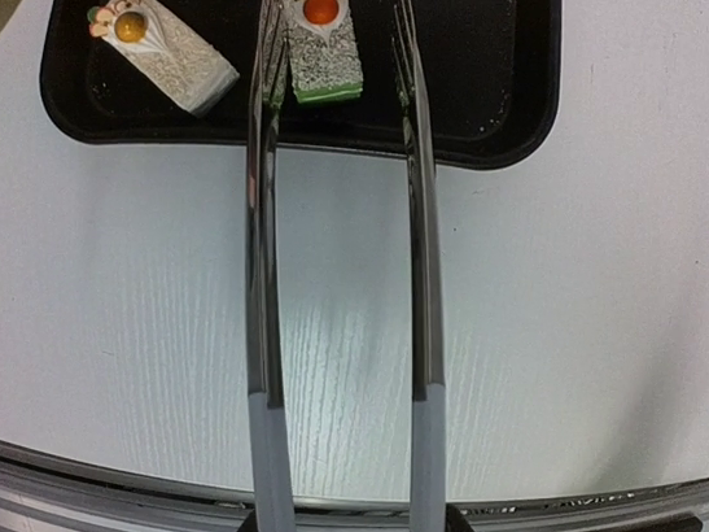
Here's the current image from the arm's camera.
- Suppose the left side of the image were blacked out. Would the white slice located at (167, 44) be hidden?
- Yes
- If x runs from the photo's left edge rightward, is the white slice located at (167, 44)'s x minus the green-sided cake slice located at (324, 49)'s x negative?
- Yes
